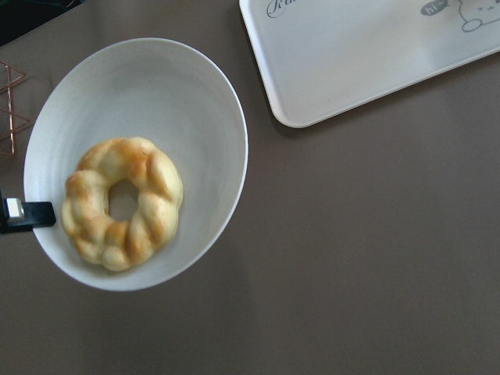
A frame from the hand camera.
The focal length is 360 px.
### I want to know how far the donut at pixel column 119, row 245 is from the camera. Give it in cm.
20.5 centimetres

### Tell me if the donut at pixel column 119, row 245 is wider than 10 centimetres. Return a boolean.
false

